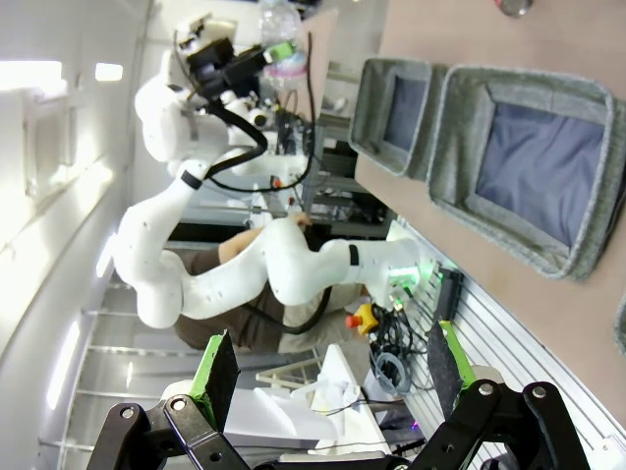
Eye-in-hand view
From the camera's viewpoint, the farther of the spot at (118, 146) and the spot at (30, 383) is the spot at (118, 146).
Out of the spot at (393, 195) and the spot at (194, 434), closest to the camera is the spot at (194, 434).
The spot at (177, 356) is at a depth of 3.61 metres.
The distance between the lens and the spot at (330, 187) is 2.05 metres.
